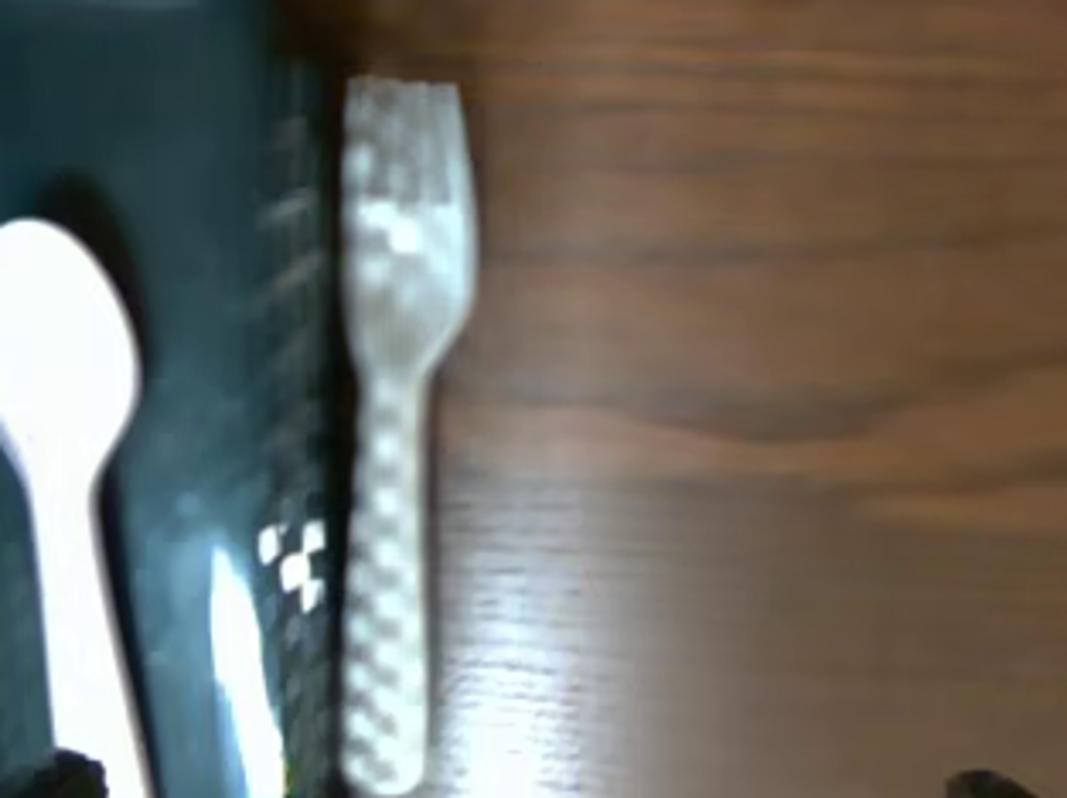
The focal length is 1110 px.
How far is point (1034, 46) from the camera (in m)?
0.20
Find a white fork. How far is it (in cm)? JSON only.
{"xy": [407, 161], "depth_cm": 21.0}
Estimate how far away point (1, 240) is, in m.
0.23
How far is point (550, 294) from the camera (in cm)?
22.3
